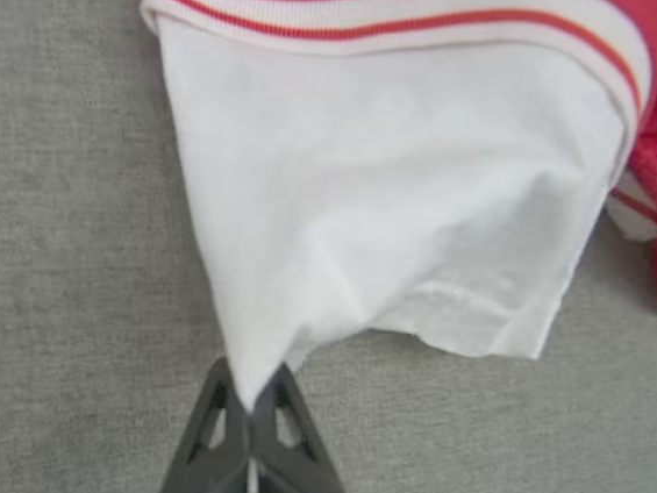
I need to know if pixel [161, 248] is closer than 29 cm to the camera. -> Yes
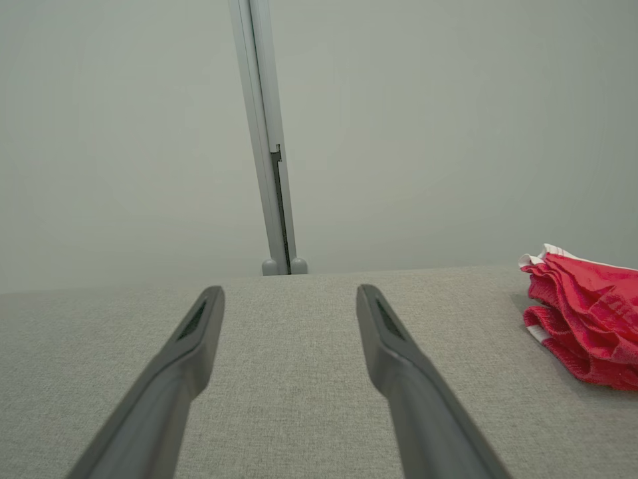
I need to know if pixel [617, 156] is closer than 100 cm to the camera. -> Yes
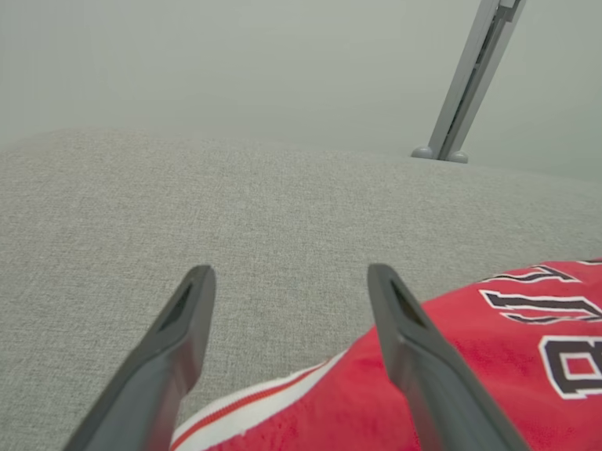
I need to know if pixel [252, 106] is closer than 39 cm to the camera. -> No
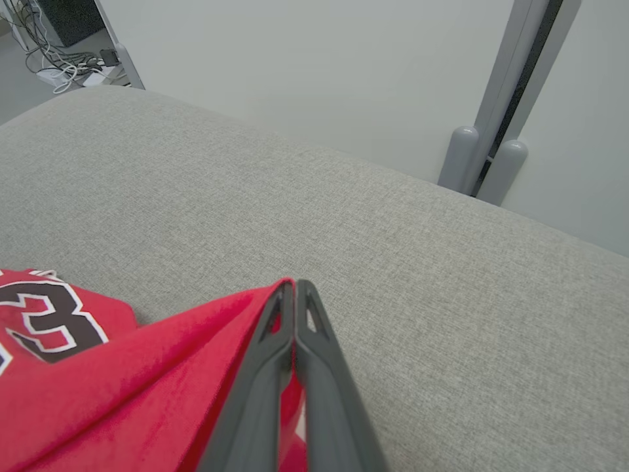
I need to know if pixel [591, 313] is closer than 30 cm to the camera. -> Yes
